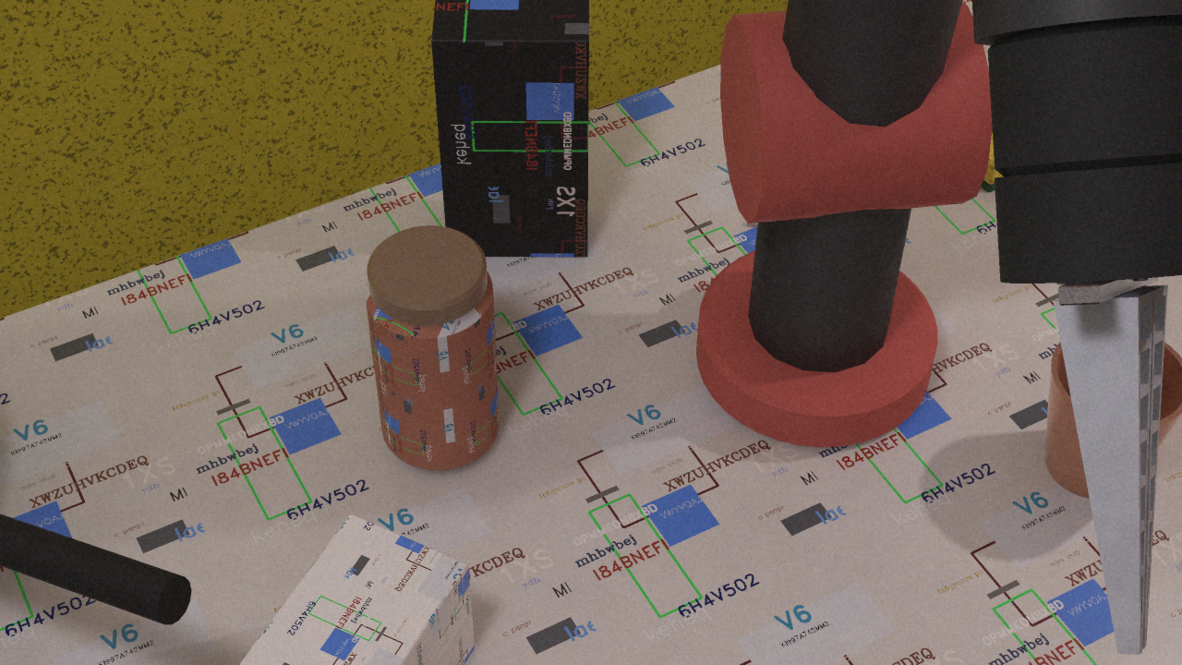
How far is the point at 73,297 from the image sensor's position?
3.505 ft

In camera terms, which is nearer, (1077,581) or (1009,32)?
(1009,32)

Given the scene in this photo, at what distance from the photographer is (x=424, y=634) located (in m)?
0.824

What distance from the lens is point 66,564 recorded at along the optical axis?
774mm

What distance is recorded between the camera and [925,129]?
84.9 centimetres

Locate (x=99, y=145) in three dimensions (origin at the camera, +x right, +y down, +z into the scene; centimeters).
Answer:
(-40.4, -15.4, 144.5)

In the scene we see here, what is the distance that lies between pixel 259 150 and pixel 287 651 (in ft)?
2.616

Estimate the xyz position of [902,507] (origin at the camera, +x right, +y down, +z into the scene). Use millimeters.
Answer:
(171, 96, 965)

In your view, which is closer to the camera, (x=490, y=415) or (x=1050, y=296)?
(x=490, y=415)

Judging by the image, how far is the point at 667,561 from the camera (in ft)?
3.085

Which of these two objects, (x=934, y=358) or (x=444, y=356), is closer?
(x=444, y=356)

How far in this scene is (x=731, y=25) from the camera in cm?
88.9

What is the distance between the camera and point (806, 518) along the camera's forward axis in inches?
37.78

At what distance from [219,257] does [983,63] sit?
49.2 centimetres

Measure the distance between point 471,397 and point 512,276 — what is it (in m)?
0.161

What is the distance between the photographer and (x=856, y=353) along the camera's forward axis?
0.979m

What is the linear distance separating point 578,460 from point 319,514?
14.7cm
